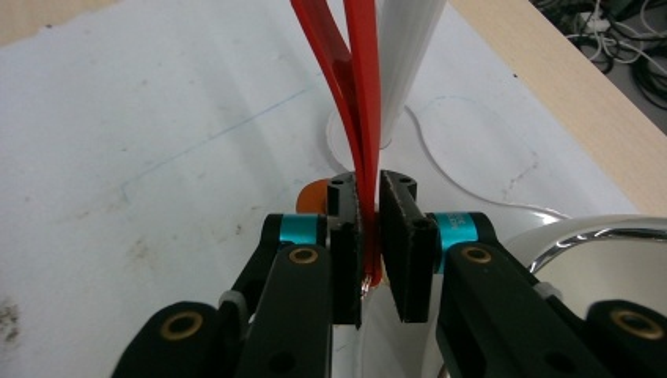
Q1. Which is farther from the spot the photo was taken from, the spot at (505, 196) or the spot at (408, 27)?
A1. spot at (505, 196)

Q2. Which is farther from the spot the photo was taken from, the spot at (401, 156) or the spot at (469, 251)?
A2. spot at (401, 156)

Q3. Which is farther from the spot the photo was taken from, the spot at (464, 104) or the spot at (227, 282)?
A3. spot at (464, 104)

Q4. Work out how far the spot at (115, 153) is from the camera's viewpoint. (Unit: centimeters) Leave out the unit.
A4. 20.8

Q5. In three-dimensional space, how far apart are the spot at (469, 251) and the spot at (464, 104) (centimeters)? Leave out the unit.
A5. 16.5

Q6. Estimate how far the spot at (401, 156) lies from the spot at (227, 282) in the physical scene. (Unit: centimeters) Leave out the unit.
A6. 11.9

